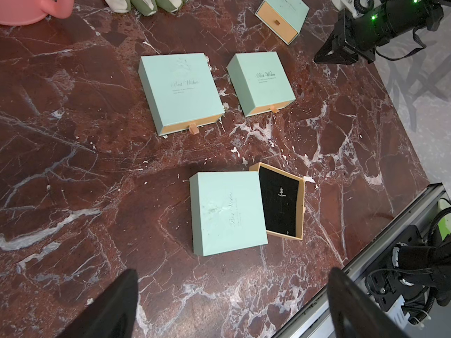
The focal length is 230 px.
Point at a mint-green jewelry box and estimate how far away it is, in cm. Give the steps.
Position in the image: (225, 193)
Opposite edges: (191, 214), (263, 210)
Size in the image = √((263 − 191)² + (214 − 210)²) = 72 px
Actual size ≈ 9.6 cm
Depth = focal length × actual size / size in the image = 230 × 9.6 / 72 = 30.7 cm
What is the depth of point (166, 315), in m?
0.266
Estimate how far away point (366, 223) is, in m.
0.462
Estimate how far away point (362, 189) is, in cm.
48.4
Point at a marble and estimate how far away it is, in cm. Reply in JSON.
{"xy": [45, 190], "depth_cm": 24.8}
